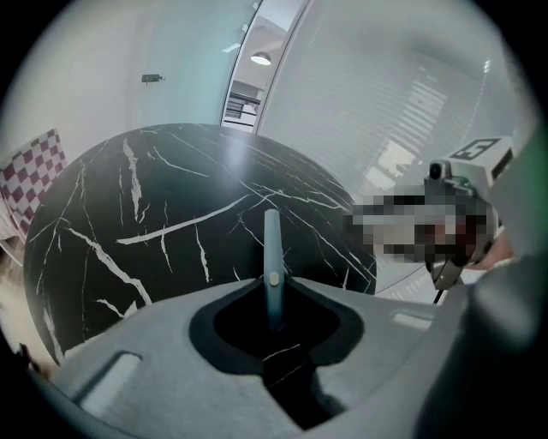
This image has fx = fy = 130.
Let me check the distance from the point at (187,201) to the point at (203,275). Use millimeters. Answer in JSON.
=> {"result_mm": 102}
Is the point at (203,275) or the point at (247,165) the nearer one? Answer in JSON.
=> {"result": "point at (203,275)"}
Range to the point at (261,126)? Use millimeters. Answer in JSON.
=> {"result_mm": 747}
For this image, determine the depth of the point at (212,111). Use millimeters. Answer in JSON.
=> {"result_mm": 1200}
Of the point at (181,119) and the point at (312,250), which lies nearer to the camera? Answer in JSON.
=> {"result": "point at (312,250)"}
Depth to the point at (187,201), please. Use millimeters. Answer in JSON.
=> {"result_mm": 151}
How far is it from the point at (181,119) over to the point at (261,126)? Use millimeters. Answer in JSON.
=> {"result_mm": 1113}
